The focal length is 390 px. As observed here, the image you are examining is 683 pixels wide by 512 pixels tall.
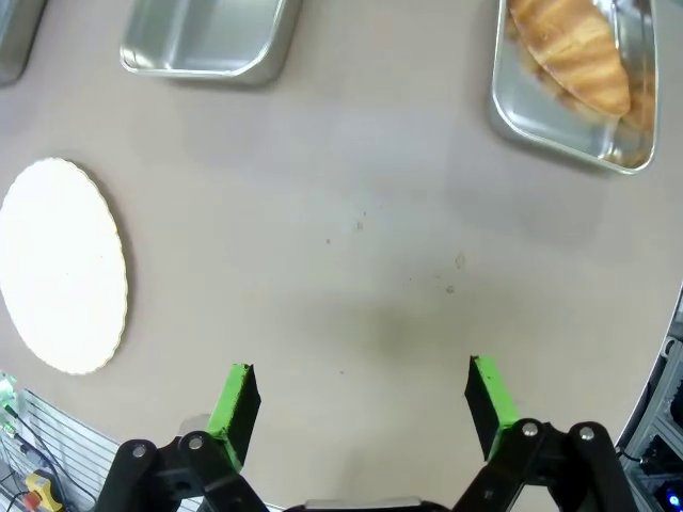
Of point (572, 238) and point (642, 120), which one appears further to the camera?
point (572, 238)

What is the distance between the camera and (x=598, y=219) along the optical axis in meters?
0.25

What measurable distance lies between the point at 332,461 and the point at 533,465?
0.879 feet

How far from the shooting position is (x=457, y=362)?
285 mm

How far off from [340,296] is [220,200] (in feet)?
0.39

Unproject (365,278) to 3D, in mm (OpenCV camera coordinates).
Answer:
(17, 11, 283)

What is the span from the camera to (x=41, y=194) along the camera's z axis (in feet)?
0.98

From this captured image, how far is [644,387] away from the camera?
0.882 ft

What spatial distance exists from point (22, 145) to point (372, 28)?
1.258 ft

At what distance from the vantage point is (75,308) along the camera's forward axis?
316 mm

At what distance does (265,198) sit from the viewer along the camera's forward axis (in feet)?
0.93

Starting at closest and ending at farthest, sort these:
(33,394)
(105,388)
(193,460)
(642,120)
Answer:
(193,460) → (642,120) → (105,388) → (33,394)

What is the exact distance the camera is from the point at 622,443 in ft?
3.72

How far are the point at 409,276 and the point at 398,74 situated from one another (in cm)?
15.0

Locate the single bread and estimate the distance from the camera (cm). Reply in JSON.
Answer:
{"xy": [576, 53], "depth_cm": 21.0}

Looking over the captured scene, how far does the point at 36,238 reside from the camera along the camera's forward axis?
310 mm

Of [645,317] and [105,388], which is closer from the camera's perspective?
[645,317]

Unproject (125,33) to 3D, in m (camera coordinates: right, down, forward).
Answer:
(-0.163, -0.173, 0.220)
